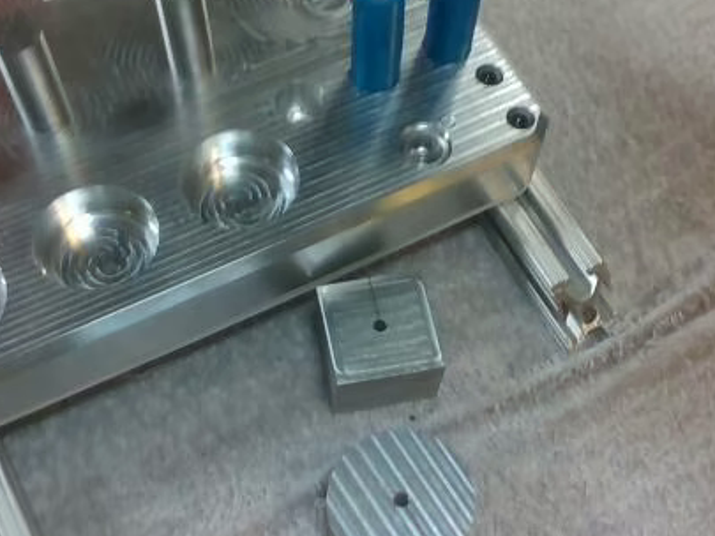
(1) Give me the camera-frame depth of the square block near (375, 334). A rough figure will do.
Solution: 0.38 metres or so.
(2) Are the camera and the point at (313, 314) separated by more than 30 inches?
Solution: No.
